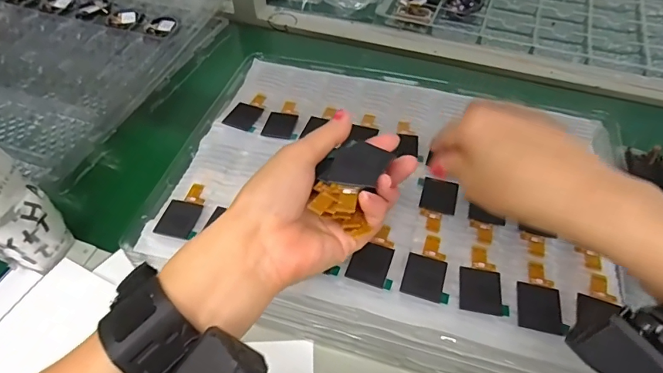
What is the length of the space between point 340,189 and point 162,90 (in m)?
0.395

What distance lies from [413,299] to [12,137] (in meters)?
0.462

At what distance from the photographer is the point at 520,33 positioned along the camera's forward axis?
0.628 metres

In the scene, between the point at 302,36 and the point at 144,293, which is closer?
the point at 144,293

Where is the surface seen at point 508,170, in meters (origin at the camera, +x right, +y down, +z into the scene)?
(0.096, -0.009, 0.236)

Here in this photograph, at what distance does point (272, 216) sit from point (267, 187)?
0.016m

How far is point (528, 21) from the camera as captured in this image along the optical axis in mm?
642

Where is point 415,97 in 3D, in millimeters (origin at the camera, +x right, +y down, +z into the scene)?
(82, -87, 427)

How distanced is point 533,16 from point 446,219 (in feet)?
1.533

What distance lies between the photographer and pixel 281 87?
44.9 centimetres

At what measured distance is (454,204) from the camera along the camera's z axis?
0.346 m

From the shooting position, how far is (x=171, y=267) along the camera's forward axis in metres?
0.225

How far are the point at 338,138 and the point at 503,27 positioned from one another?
1.562 feet

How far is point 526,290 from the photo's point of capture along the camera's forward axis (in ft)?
0.984

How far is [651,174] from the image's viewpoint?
436mm

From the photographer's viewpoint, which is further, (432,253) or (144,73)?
(144,73)

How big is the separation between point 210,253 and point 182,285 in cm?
2.0

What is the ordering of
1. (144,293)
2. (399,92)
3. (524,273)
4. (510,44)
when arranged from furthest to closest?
1. (510,44)
2. (399,92)
3. (524,273)
4. (144,293)

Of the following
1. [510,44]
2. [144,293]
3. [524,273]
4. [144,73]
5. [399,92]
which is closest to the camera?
[144,293]

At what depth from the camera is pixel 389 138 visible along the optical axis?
300 mm

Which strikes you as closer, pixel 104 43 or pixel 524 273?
pixel 524 273

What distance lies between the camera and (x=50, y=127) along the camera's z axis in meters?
0.488

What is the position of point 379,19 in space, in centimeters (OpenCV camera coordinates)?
(7.1, -24.6, 64.7)
